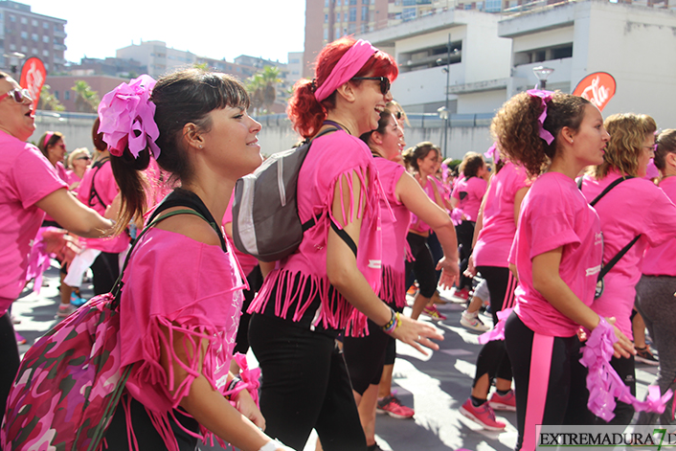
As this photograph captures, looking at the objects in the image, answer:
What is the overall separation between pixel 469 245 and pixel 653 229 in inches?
239

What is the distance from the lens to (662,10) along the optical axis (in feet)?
87.1

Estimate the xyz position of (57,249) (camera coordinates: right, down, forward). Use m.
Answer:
(-1.65, 0.14, 3.23)

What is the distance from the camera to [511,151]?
2.65 metres

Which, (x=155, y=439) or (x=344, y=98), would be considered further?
(x=344, y=98)

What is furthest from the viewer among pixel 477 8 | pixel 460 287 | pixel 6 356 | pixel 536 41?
pixel 477 8

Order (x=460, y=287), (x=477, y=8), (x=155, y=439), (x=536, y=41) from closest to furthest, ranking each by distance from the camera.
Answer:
1. (x=155, y=439)
2. (x=460, y=287)
3. (x=536, y=41)
4. (x=477, y=8)

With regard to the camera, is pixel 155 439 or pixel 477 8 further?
pixel 477 8

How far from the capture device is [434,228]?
3.48m

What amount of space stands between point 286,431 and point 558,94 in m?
1.93

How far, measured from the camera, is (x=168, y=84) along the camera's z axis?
1590 millimetres

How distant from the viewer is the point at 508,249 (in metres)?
4.02

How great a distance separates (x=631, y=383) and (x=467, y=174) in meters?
6.45

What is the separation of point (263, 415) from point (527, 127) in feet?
5.71

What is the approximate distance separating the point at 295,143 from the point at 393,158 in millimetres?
914

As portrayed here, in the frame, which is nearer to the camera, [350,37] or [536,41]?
[350,37]

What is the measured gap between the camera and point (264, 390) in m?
2.16

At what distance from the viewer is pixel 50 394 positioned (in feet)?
4.40

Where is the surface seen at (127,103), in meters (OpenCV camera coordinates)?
(-0.59, -0.34, 1.53)

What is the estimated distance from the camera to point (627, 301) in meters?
2.70

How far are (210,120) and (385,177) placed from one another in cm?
201

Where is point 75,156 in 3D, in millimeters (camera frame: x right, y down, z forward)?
(-4447, -1168, 9287)

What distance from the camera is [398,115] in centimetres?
365
